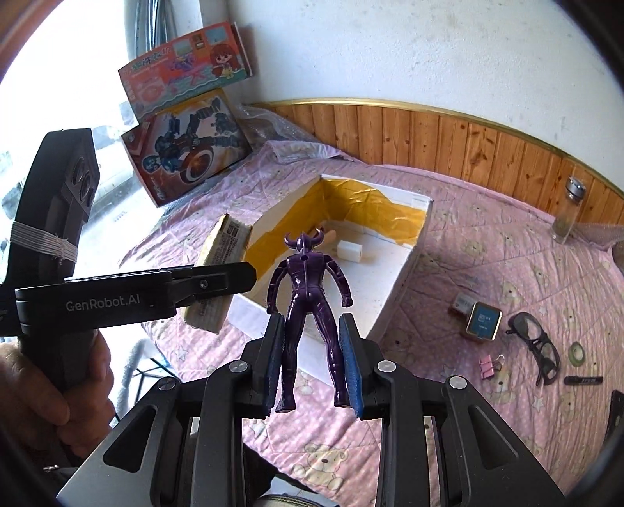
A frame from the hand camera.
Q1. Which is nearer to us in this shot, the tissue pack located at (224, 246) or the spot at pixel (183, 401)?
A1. the spot at pixel (183, 401)

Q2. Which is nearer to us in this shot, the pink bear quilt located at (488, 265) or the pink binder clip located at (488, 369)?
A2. the pink binder clip

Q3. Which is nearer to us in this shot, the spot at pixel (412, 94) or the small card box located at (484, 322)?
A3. the small card box located at (484, 322)

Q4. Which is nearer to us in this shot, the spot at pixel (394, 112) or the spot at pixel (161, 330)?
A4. the spot at pixel (161, 330)

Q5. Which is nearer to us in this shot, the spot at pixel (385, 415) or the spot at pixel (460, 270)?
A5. the spot at pixel (385, 415)

